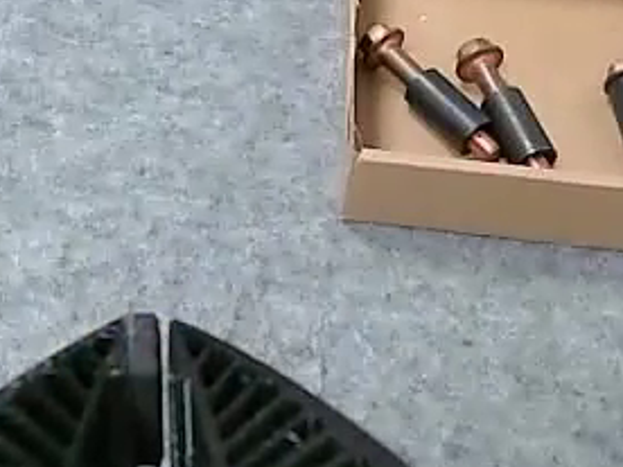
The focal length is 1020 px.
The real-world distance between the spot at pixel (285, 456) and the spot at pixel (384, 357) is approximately 248 millimeters.
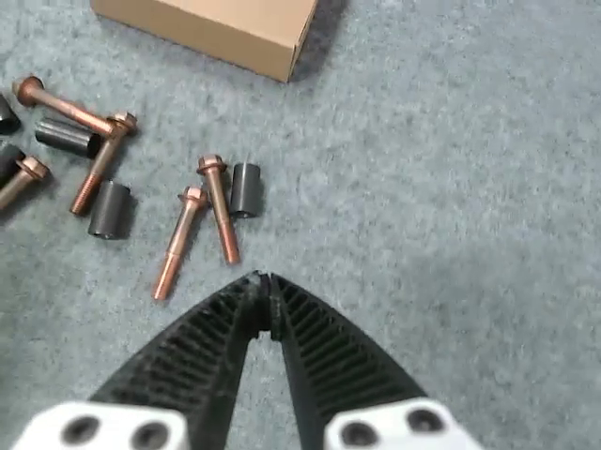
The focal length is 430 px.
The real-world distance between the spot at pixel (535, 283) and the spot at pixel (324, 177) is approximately 169 millimeters.
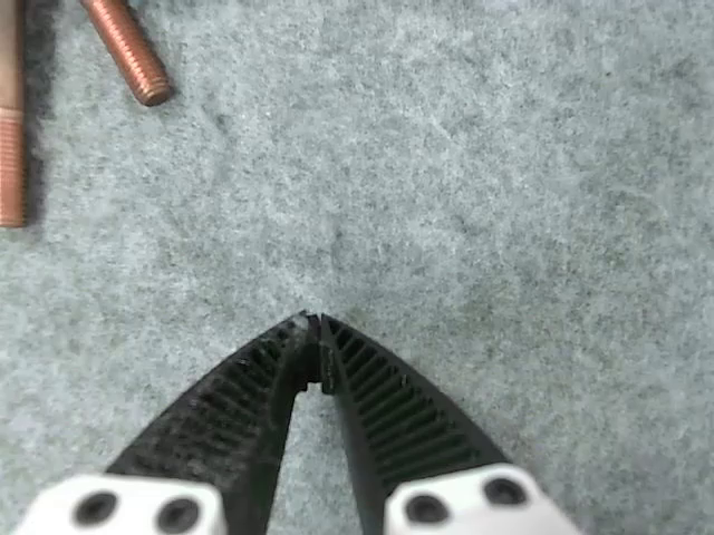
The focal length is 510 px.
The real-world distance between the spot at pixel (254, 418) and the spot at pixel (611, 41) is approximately 137 millimeters.
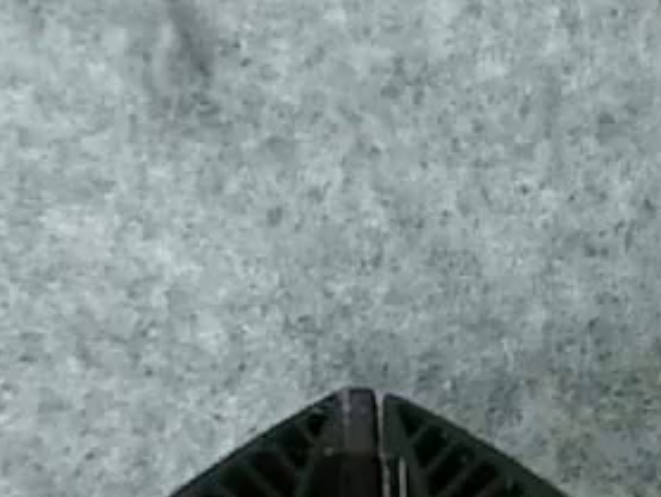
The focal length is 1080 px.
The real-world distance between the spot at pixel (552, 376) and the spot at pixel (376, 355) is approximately 26 millimeters.
